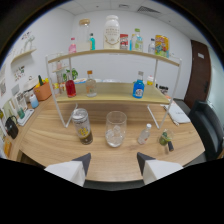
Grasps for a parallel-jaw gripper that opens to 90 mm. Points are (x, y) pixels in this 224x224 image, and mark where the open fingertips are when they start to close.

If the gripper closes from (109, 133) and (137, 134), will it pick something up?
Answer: No

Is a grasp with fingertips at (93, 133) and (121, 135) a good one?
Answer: No

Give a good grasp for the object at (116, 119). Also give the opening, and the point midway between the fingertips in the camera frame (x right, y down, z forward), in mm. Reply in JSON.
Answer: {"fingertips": [[103, 123], [128, 125]], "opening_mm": 82, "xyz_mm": [13, 39, 278]}

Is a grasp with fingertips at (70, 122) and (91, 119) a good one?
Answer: Yes

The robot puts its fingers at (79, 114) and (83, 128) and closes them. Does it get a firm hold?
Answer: No

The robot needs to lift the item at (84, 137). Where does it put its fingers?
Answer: [[71, 120], [91, 120]]

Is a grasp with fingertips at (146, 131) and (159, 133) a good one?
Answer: No

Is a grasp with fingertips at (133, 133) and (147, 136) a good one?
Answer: No

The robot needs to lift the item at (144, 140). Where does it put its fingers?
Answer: [[139, 128], [153, 134]]

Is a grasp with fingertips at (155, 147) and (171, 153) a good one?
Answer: No

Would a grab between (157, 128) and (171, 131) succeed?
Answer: No

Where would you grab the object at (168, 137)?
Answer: [[157, 138], [172, 142]]

